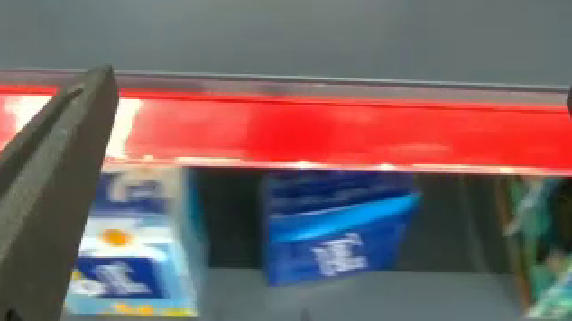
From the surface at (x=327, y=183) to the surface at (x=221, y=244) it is 18.9cm.
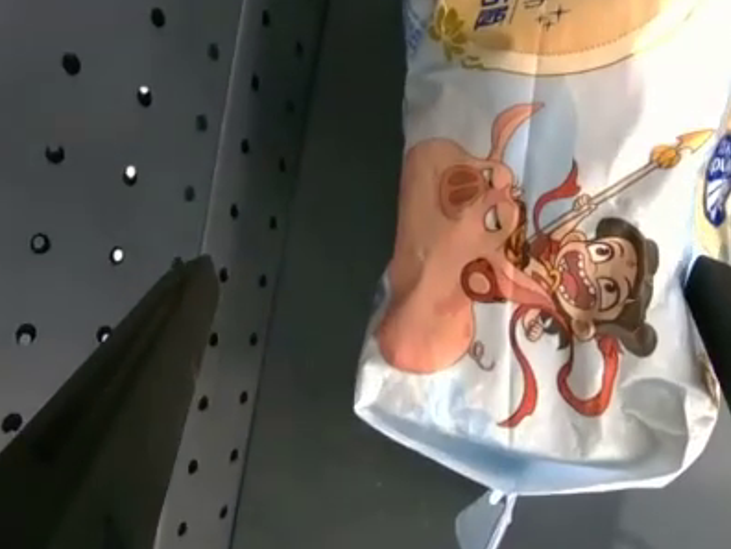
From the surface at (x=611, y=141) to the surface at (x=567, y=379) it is 4.4cm.
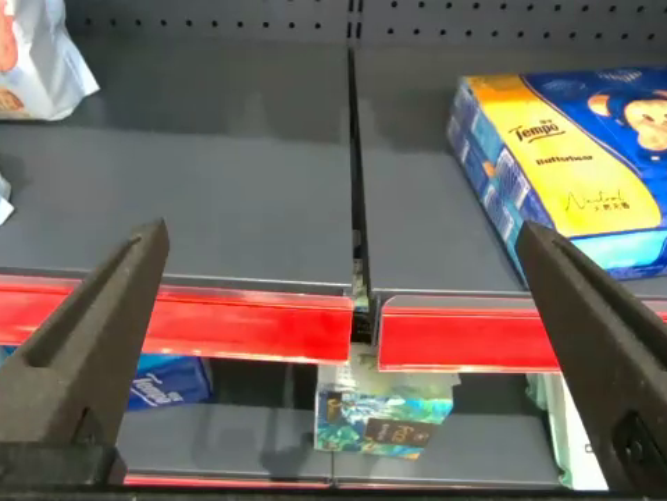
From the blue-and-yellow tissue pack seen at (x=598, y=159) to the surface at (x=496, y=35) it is 23.8cm.
